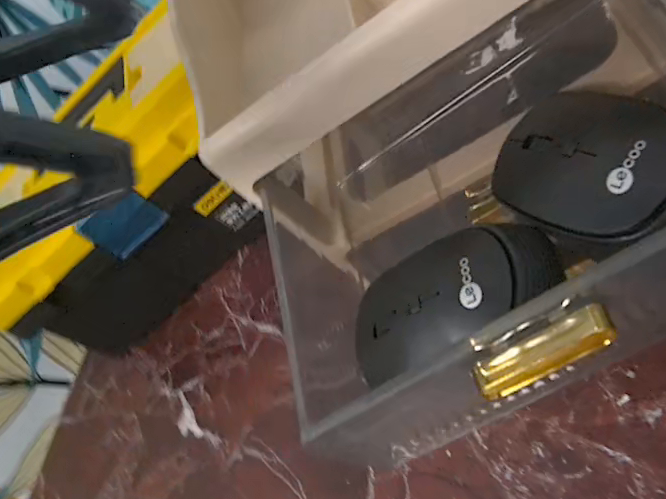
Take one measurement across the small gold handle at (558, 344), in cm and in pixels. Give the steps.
Physical size ≈ 4.8 cm
Endpoints: (478, 386), (609, 319)
Size in the image = √((609 − 478)² + (386 − 319)²) = 147 px
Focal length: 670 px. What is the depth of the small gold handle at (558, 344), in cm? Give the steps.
Distance = focal length × physical size / size in the image = 670 × 4.8 / 147 = 21.9 cm
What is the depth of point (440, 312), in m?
0.274
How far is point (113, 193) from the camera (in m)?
0.182
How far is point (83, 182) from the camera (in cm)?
17.8
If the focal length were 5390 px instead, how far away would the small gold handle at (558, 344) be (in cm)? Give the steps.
Distance = focal length × physical size / size in the image = 5390 × 4.8 / 147 = 176.0 cm
